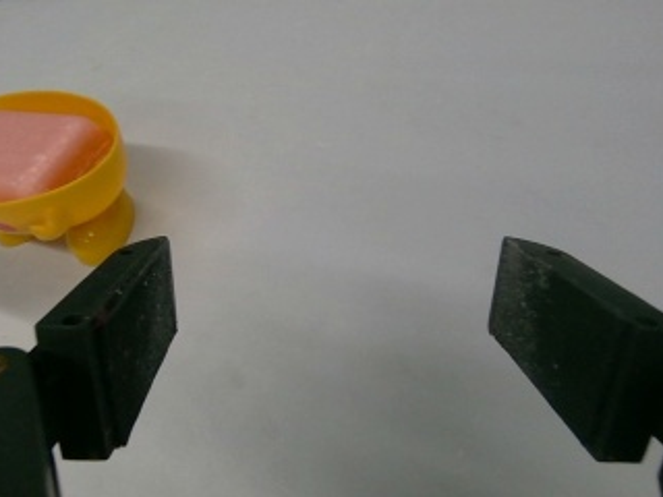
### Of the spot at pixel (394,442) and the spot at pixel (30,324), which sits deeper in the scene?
the spot at pixel (30,324)

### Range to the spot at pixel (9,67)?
35.5 cm

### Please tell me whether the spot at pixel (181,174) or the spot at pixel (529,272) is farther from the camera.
the spot at pixel (181,174)

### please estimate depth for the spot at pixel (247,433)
16.2 cm

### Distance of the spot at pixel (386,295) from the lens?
18.8 cm

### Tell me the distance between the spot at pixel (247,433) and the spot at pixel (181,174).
14.7 cm

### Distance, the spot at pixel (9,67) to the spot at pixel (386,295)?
37.8 cm

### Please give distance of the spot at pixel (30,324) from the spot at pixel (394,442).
17.3 cm

